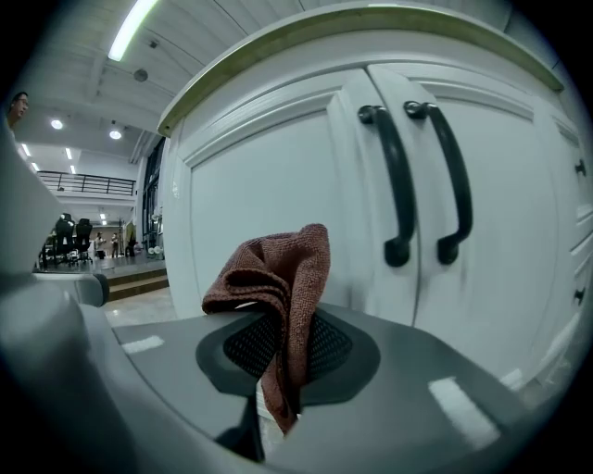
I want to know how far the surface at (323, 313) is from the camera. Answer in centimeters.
Its depth is about 6.3 cm.

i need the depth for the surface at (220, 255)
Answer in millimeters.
The surface at (220, 255) sits about 147 mm away.

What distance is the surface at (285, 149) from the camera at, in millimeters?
117 mm.

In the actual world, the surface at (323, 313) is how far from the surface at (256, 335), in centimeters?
Around 3.4 cm, point to point.

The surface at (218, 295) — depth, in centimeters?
Estimated at 6.3 cm.

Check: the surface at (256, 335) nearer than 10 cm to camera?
Yes.

